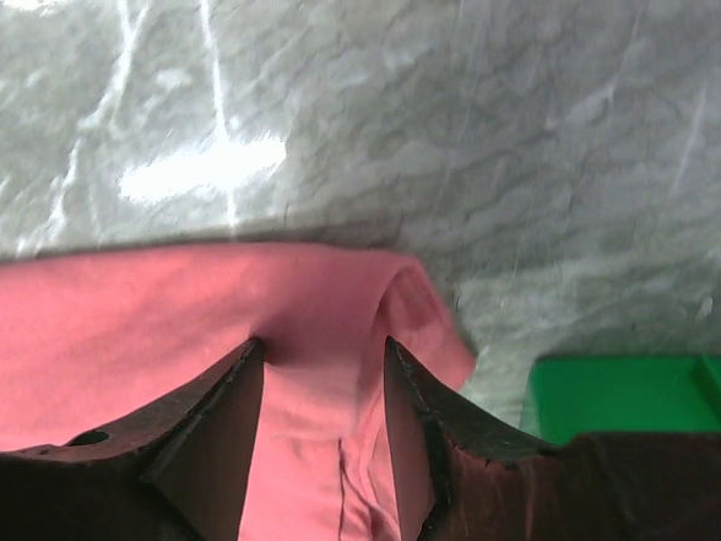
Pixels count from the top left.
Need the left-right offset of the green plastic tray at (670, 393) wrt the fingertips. Right 112 mm
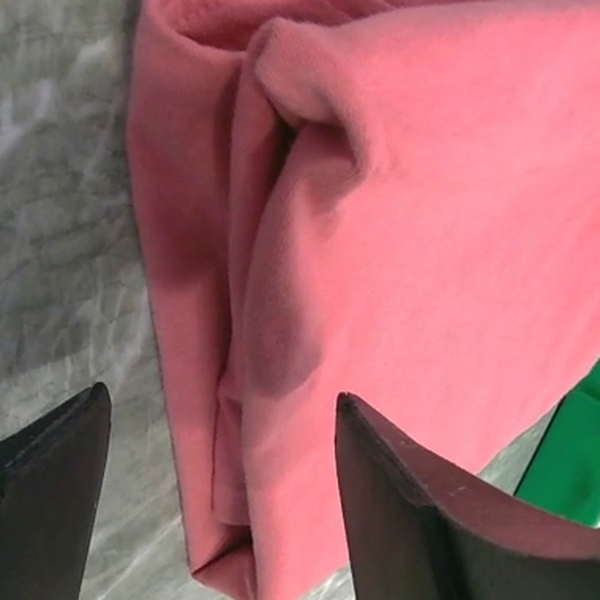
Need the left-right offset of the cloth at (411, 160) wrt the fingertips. Right 40 mm
